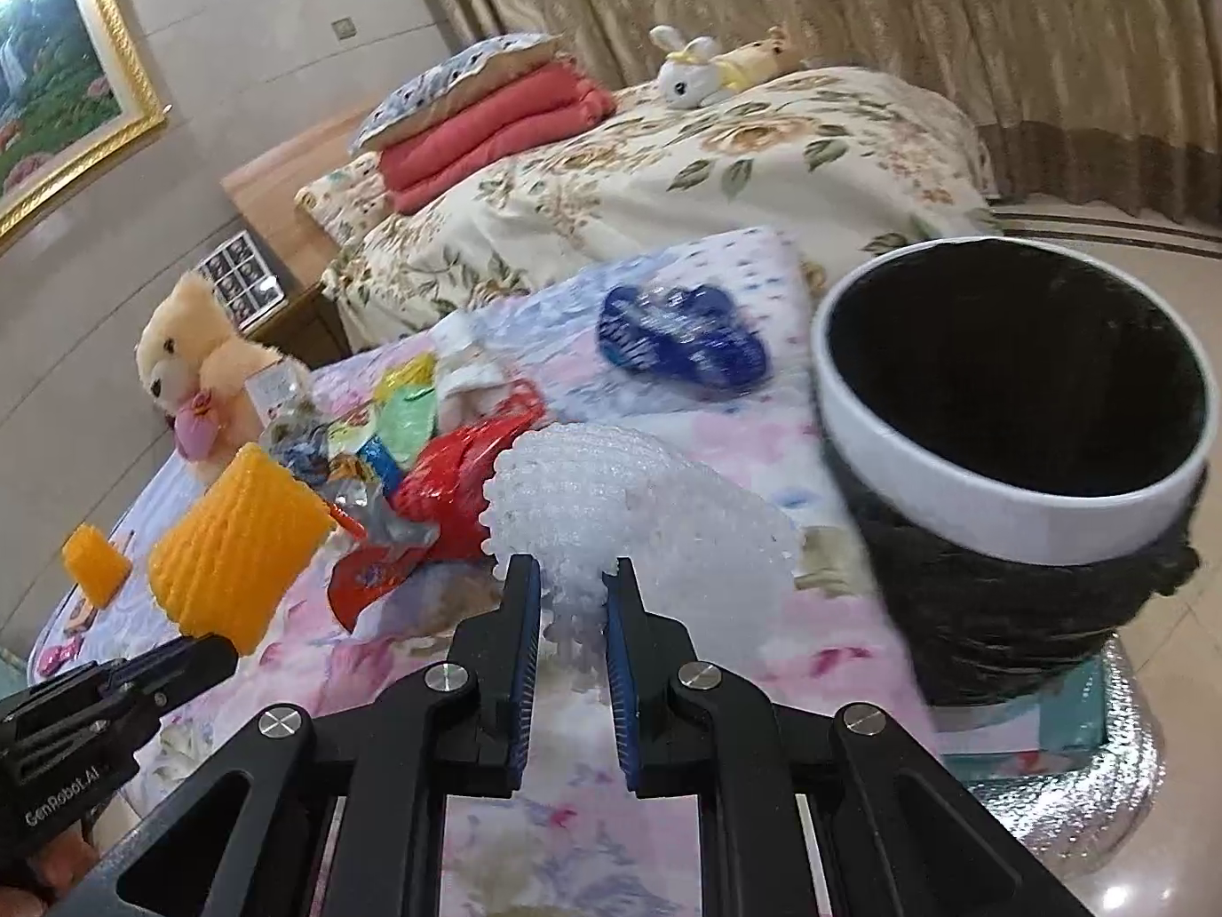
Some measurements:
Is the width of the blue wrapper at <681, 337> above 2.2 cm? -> Yep.
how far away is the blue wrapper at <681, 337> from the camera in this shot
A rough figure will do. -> 27 cm.
